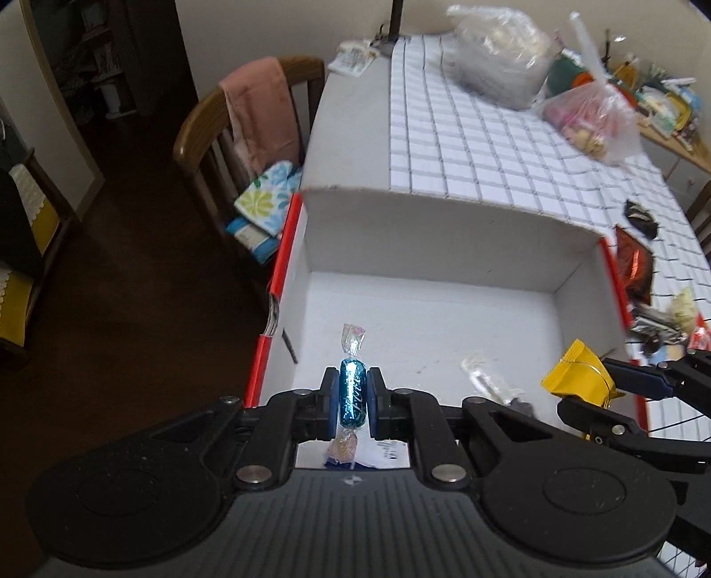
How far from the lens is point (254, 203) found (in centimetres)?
66.2

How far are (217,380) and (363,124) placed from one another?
0.87 meters

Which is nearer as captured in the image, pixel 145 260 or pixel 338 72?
pixel 338 72

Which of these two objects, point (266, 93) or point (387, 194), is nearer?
point (387, 194)

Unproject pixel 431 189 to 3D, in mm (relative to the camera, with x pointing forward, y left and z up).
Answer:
(406, -103, 137)

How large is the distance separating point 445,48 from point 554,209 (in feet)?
1.84

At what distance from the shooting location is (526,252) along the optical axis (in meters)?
0.29

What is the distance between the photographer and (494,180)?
425mm

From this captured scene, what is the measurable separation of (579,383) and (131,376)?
1248 millimetres

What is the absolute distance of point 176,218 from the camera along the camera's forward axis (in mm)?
1340

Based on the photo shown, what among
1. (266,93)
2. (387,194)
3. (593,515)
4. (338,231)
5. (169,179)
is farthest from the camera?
(169,179)

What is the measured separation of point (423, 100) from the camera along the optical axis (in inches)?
20.91

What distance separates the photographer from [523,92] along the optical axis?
50.8 centimetres

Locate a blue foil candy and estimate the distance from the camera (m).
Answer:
[353, 397], 0.125 m

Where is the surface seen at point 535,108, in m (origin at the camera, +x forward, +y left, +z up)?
(0.529, -0.377, 0.386)

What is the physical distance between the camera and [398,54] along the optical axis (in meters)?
0.60

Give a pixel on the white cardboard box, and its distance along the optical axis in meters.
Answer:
(445, 231), 0.276 meters

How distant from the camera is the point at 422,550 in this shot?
41 millimetres

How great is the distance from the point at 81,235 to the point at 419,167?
175.4 centimetres
